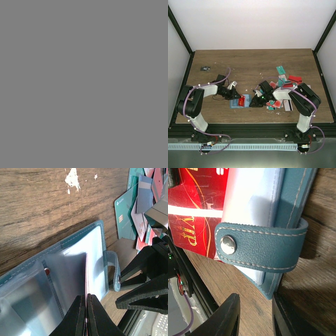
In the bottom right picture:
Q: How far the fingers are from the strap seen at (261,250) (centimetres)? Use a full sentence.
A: From the fingertips, the distance to the strap seen at (261,250) comes to 4.9 cm.
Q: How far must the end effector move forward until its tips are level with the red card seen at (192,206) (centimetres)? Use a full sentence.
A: The gripper's remaining advance to be level with the red card seen at (192,206) is 3.0 cm.
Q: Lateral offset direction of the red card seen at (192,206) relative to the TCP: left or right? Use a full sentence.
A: Aligning the TCP with the red card seen at (192,206) requires a shift to the left.
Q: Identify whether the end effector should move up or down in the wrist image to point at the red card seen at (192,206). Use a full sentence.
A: To aim directly at the red card seen at (192,206), the end effector must shift, in its own camera frame, up.
